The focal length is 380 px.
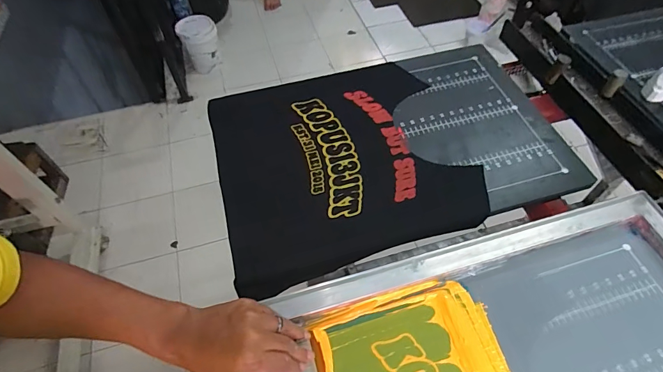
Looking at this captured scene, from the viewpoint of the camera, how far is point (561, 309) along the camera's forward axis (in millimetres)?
489

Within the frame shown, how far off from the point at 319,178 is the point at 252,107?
216mm

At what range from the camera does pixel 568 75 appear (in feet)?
2.413

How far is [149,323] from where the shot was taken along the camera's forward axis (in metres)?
0.372

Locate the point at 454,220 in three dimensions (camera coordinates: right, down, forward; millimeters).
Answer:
(195, 55, 596)

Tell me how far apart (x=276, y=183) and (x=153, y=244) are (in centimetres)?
100.8

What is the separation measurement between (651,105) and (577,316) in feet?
1.515

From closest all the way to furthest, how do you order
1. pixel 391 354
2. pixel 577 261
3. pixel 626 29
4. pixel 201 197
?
pixel 391 354
pixel 577 261
pixel 626 29
pixel 201 197

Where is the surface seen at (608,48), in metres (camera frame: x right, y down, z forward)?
(0.571, -0.283, 0.779)

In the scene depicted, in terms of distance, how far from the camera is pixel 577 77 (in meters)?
0.728

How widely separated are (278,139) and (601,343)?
1.894 feet

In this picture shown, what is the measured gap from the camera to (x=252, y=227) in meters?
0.623

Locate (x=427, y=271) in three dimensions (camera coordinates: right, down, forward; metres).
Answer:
(0.130, 0.116, 0.506)

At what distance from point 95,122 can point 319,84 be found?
156.7cm

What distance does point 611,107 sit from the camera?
0.684 meters

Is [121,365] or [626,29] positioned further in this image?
[121,365]

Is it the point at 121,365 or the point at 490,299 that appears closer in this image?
the point at 490,299

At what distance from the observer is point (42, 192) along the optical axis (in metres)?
1.139

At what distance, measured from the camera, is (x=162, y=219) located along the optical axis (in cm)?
154.4

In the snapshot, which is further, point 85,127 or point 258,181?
point 85,127

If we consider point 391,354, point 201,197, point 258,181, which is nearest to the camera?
point 391,354

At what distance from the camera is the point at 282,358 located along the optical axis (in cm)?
37.6

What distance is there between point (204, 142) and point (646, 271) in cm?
163.5
